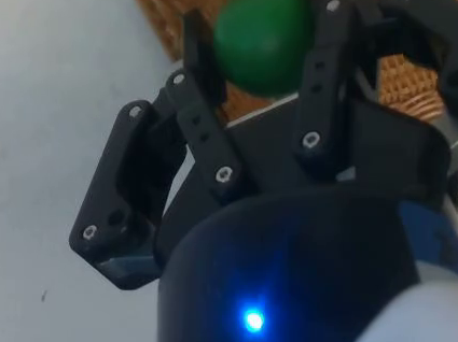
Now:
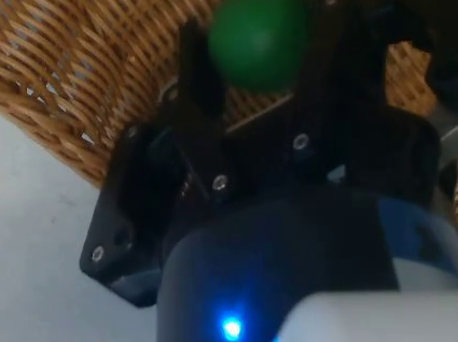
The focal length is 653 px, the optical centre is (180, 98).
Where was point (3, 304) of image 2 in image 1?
[30, 169]
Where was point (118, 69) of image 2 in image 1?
out of view
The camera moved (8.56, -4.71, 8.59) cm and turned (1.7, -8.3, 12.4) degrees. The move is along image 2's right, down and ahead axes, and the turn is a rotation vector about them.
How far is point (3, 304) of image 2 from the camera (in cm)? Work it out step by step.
Match in image 1: (30, 169)
Lens distortion: small
Corrected for the turn = (30, 169) rotated by (-1.7, 8.3, -12.4) degrees = (146, 207)
Parallax in x = 146 - 3 = 143 px
Pixels from centre = 146 - 180 = -34 px
Depth = (focal length * move right - pixels from centre * move ahead) / parallax = (653 * 8.56 - (-34) * 8.59) / 143 = (5589.68 - (-292.06)) / 143 = 5881.74 / 143 = 41.1 cm
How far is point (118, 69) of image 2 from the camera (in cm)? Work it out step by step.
Match in image 1: out of view, so can't triangulate
Depth: about 29.0 cm
